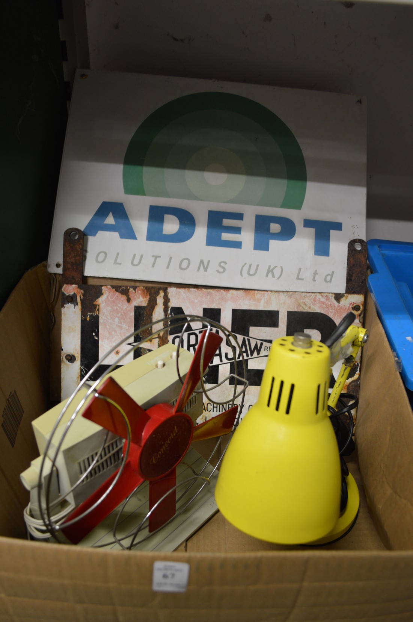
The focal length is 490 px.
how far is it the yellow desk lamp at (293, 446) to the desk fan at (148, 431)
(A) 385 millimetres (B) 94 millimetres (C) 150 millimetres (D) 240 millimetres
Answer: C
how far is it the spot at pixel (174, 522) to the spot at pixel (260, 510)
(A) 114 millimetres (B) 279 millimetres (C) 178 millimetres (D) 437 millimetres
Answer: C
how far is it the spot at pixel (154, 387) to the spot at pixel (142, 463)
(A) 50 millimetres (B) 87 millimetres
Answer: B
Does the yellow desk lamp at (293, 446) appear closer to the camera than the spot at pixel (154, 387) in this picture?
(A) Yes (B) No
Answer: A
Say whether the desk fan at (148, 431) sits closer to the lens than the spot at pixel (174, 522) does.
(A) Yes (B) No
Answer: A
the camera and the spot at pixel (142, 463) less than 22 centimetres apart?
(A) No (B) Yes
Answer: A
